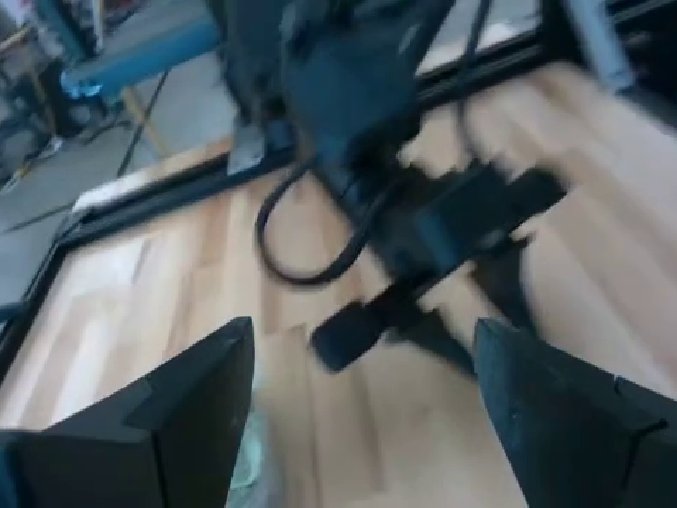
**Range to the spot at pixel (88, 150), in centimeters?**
Approx. 335.0 centimeters.

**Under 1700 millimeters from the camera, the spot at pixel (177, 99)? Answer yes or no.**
No.

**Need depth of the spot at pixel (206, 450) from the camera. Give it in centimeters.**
Approx. 7.4 centimeters.

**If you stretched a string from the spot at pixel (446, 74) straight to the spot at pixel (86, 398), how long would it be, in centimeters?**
Approx. 55.5 centimeters.

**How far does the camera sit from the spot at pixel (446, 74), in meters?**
Approx. 0.596 meters.

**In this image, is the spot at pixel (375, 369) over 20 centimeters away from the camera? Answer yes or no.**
Yes.

